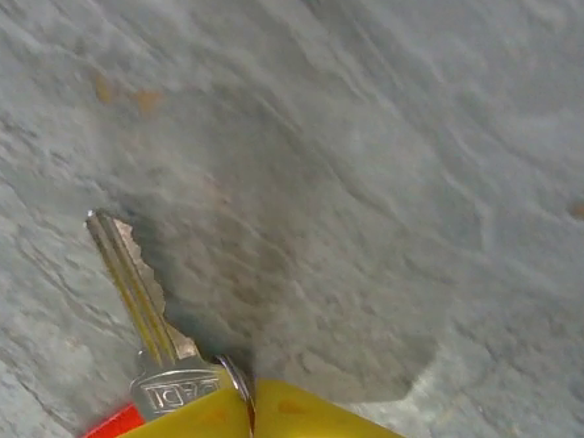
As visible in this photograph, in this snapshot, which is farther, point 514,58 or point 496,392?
point 496,392

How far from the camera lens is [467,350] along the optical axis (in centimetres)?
8.9

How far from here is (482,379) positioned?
90 millimetres

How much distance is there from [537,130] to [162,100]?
5.5 centimetres

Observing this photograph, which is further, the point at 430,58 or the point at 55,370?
the point at 55,370

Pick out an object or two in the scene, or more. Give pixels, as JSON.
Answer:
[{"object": "small ring", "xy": [238, 375]}]

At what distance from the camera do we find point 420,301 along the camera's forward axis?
8.6 cm

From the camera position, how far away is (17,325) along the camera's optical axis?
10.2cm

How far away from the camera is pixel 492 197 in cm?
7.8

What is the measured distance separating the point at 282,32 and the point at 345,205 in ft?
0.09

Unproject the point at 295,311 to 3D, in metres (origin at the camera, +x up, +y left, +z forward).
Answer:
(-0.016, 0.000, 0.091)

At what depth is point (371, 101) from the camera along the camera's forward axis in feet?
0.25

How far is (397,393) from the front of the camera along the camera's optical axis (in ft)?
0.31

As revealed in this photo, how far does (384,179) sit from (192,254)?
35 millimetres

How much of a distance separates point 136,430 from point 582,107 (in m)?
0.08

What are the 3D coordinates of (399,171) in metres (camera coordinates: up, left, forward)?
(0.007, -0.016, 0.078)

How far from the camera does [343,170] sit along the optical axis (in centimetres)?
7.9
